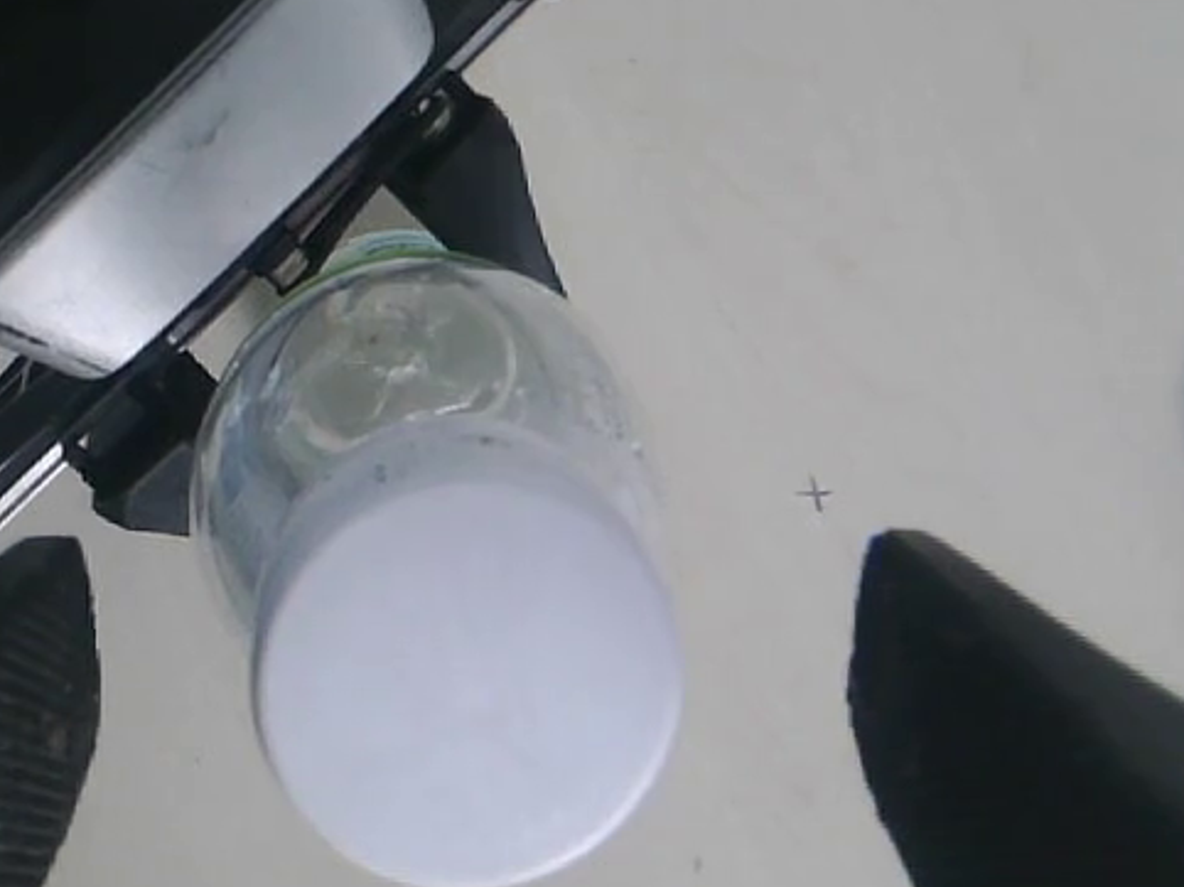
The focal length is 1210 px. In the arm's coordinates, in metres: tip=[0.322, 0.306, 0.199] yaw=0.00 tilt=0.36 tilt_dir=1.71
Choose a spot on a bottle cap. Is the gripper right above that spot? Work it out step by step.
Bottle cap: at (465, 689)
Spot straight below the gripper: (482, 629)
Error right in the picture ≈ -0.001 m
Error up in the picture ≈ -0.004 m
Picture right, in the arm's axes = (cos(yaw), sin(yaw)) = (cos(0.00), sin(0.00)) = (1.000, 0.000)
Picture up, in the arm's axes = (-sin(yaw), cos(yaw)) = (0.000, 1.000)
Move = error right × picture right + error up × picture up = -0.001 × (1.000, 0.000) + (-0.004) × (0.000, 1.000) = (-0.001, -0.004) m
Target = tip + move = (0.322, 0.306) + (-0.001, -0.004) = (0.321, 0.302) m
Length of the move = √((-0.001)² + (-0.004)²) = 0.004 m
Lined up (within 0.02 m)? 0.004 < 0.02, so yes
